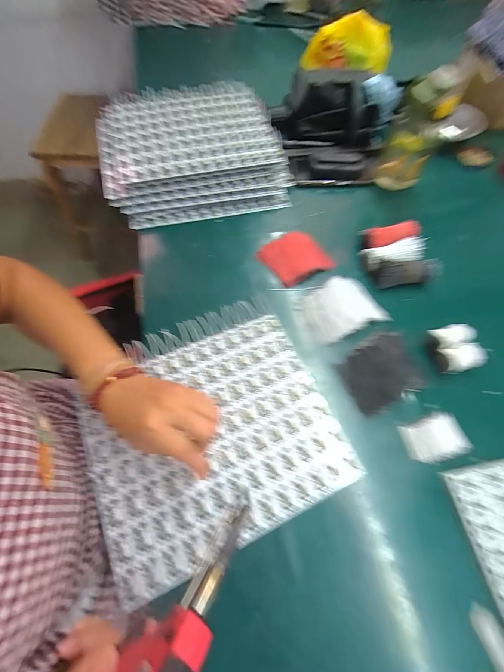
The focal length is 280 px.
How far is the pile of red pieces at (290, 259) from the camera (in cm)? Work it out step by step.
Opposite edges: (256, 253), (333, 267)
Actual size ≈ 13.5 cm
Size in pixels = √((333 − 256)² + (267 − 253)²) = 78 px
Distance from the camera = focal length × actual size / size in pixels = 280 × 13.5 / 78 = 48.5 cm
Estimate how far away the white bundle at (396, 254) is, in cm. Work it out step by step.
Opposite edges: (362, 260), (426, 246)
Actual size ≈ 10.9 cm
Size in pixels = √((426 − 362)² + (260 − 246)²) = 66 px
Distance from the camera = focal length × actual size / size in pixels = 280 × 10.9 / 66 = 46.2 cm
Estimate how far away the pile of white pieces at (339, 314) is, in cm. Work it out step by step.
Opposite edges: (306, 325), (373, 297)
Actual size ≈ 11.1 cm
Size in pixels = √((373 − 306)² + (325 − 297)²) = 73 px
Distance from the camera = focal length × actual size / size in pixels = 280 × 11.1 / 73 = 42.6 cm
